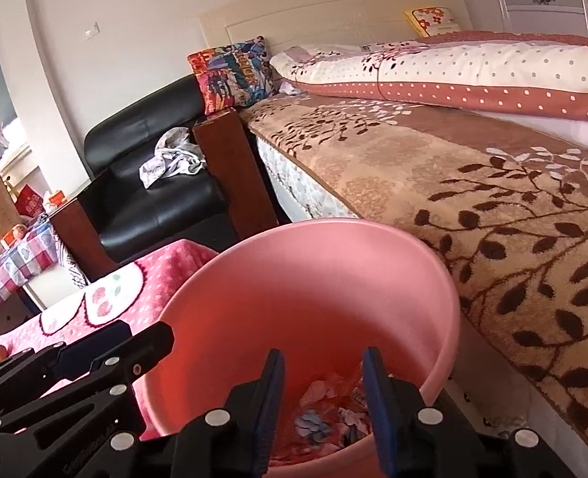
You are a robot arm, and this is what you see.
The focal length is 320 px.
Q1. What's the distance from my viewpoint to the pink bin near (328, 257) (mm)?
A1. 293

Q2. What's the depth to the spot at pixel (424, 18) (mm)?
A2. 1538

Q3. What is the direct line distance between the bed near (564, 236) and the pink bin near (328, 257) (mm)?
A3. 209

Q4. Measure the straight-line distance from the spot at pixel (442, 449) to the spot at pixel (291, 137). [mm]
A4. 724

